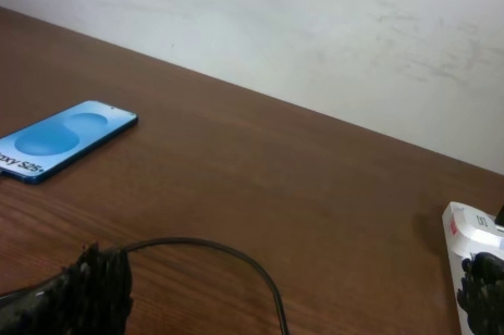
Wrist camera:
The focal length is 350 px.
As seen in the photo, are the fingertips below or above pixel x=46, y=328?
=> above
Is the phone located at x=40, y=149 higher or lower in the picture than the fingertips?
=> higher
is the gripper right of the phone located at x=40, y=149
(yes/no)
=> yes
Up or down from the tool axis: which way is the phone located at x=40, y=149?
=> down
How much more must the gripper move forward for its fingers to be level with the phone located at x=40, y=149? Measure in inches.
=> 9.5 inches
